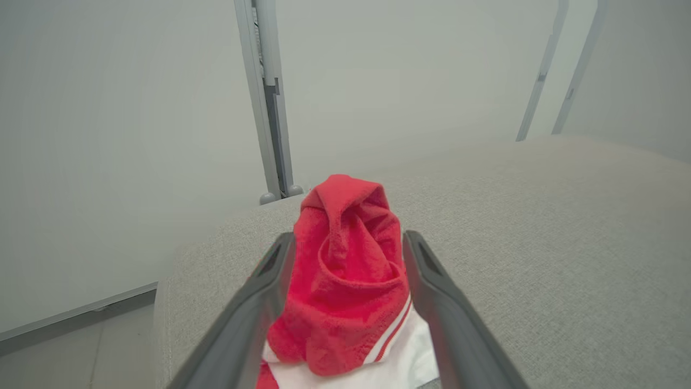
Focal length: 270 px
how far away is point 577,159 from the camera in this shot Answer: 21.4 in
What's the length of the vector from point 139,284 to point 247,357? Answer: 29.4 in
Point 540,149 closer than 60 in to the lens? Answer: Yes
Distance to point 563,119 exceeds distance to point 139,284 by how much? Answer: 11.7 in
Report the depth value at point 247,357. Answer: 2.5 in
Depth of point 392,74 from the viewer? Answer: 26.9 in
Looking at this photo, what's the depth of point 219,255? Answer: 12.2 in
